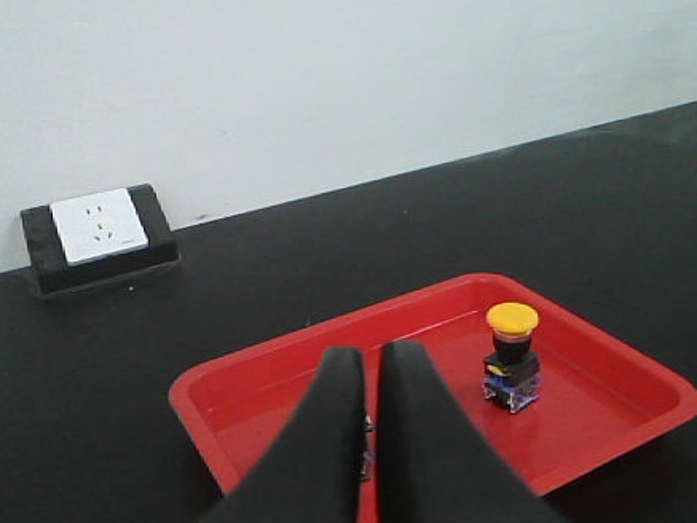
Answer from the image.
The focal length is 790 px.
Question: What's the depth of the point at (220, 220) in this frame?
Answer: 102.1 cm

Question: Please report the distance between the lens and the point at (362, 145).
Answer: 109.5 cm

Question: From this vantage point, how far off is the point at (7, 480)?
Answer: 60.0 cm

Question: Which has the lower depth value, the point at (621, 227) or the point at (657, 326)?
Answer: the point at (657, 326)

